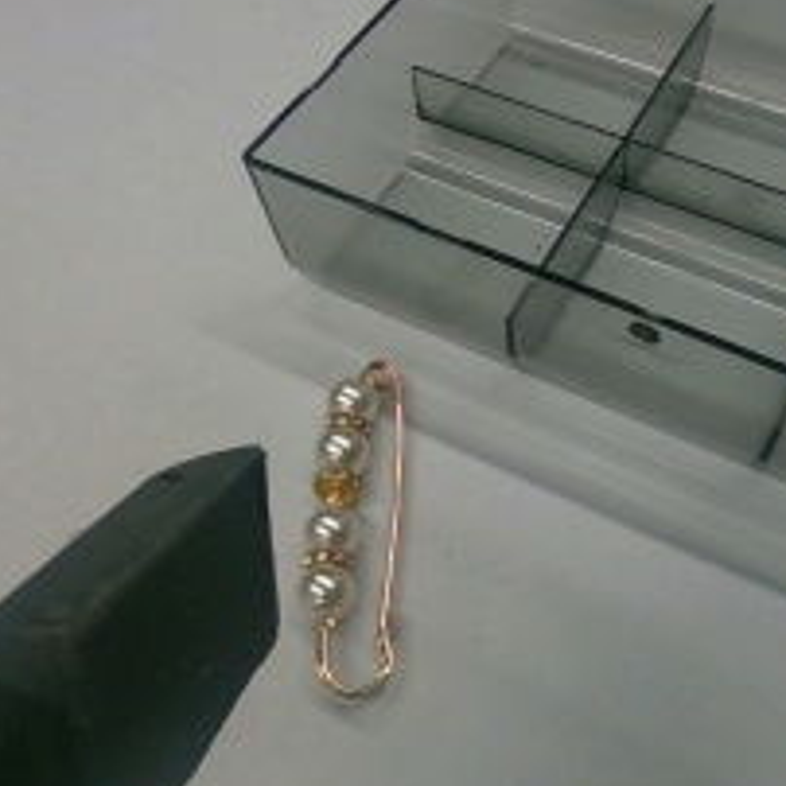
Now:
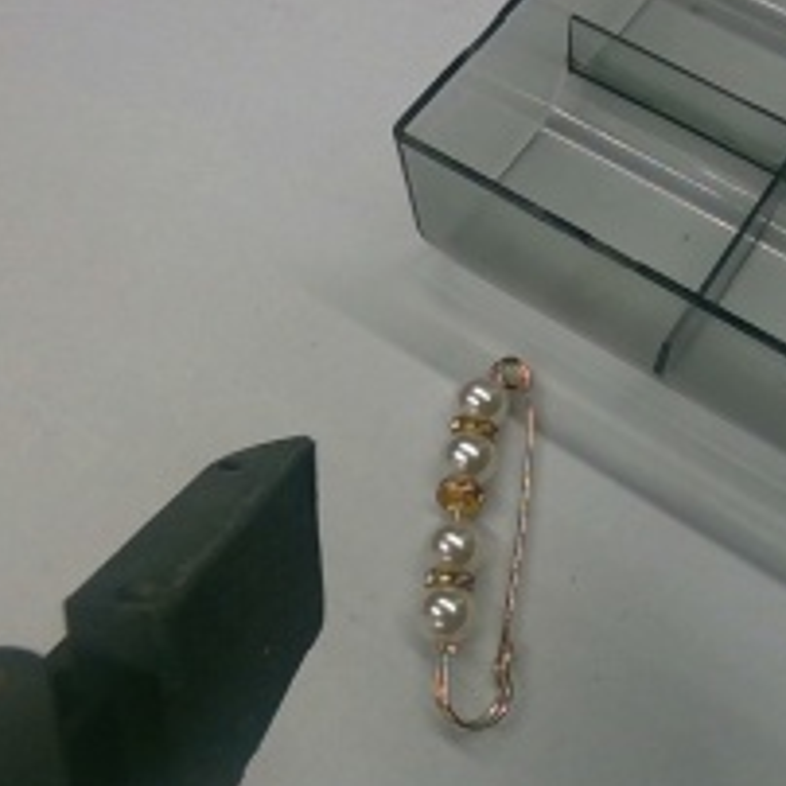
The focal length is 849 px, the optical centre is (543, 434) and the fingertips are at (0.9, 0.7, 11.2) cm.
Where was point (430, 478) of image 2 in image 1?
[308, 474]
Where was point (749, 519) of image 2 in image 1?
[615, 483]
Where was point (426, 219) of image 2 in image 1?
[291, 246]
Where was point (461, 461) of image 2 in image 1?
[334, 452]
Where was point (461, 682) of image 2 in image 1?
[342, 656]
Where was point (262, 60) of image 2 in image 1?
[147, 140]
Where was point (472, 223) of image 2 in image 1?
[344, 250]
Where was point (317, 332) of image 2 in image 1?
[200, 362]
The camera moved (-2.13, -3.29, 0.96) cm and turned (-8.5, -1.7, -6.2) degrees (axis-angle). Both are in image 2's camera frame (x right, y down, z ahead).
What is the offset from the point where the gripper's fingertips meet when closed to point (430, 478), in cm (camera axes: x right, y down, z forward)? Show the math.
Match in image 1: (308, 474)
Lens distortion: small
With the camera's turn undone = (308, 474) rotated by (8.5, 1.7, 6.2) degrees = (337, 324)
Parallax in y = 324 - 478 = -154 px
Pixels from centre = 324 - 434 = -110 px
Depth = (focal length * move down - pixels from centre * move ahead) / parallax = (849 * (-3.29) - (-110) * 0.96) / (-154) = (-2793.21 - (-105.6)) / (-154) = -2687.61 / (-154) = 17.5 cm
Right of the camera = (x - centre x) * depth / focal length = (430 - 543) * 17.5 / 849 = -2.3 cm
Down from the camera = (y - centre y) * depth / focal length = (478 - 434) * 17.5 / 849 = 0.9 cm
From the fingertips = (right, down, depth) - fingertips = (-2.3, 0.9, 17.5) - (0.9, 0.7, 11.2) = (-3.2, 0.2, 6.3) cm
Between the fingers? no
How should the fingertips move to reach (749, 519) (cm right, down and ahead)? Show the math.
Match in image 1: (615, 483)
Lens distortion: small
With the camera's turn undone = (615, 483) rotated by (8.5, 1.7, 6.2) degrees = (642, 366)
Parallax in y = 366 - 519 = -153 px
Pixels from centre = 366 - 434 = -68 px
Depth = (focal length * move down - pixels from centre * move ahead) / parallax = (849 * (-3.29) - (-68) * 0.96) / (-153) = (-2793.21 - (-65.28)) / (-153) = -2727.93 / (-153) = 17.8 cm
Right of the camera = (x - centre x) * depth / focal length = (749 - 543) * 17.8 / 849 = 4.3 cm
Down from the camera = (y - centre y) * depth / focal length = (519 - 434) * 17.8 / 849 = 1.8 cm
From the fingertips = (right, down, depth) - fingertips = (4.3, 1.8, 17.8) - (0.9, 0.7, 11.2) = (3.4, 1.1, 6.6) cm
Between the fingers? no
